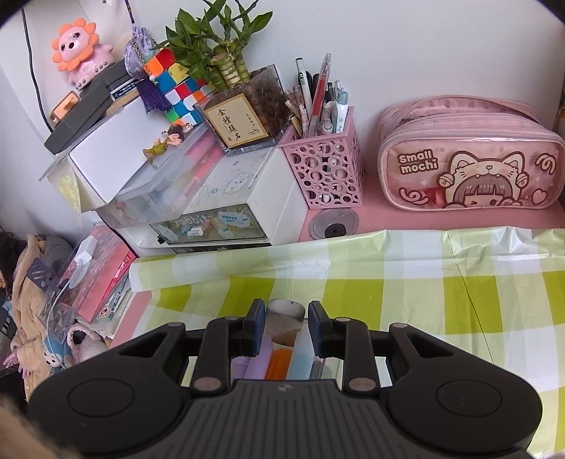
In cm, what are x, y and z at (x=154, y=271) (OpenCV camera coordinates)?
(-14.8, 3.0, 27.5)

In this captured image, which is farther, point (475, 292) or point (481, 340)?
point (475, 292)

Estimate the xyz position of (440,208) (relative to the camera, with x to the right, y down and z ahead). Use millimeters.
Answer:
(160, -38, 235)

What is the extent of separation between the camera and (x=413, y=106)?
21.6 cm

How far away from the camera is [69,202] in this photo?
0.23 metres

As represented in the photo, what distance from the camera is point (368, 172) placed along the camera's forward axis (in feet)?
1.03

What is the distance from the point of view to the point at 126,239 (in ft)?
1.09

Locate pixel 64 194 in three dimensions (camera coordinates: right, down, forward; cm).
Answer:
(-25.4, -5.9, 22.0)

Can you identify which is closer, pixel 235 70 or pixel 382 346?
pixel 382 346

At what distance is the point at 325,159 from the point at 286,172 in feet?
0.14

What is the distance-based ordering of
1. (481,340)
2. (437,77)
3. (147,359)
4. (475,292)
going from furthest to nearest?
(437,77) → (475,292) → (481,340) → (147,359)

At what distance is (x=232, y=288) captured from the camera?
286mm

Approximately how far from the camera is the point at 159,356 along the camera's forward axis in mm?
63

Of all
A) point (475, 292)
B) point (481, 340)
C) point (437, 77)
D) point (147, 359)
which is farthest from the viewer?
point (437, 77)

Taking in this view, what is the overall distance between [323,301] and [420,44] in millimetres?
281

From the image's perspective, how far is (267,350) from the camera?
167mm

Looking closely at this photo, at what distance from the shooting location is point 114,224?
285 mm

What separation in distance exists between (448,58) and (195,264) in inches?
13.76

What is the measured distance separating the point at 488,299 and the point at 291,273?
192 millimetres

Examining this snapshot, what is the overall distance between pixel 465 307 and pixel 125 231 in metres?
0.40

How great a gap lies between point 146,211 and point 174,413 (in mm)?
238

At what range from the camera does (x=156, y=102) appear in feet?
0.78

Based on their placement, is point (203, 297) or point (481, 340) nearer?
point (481, 340)
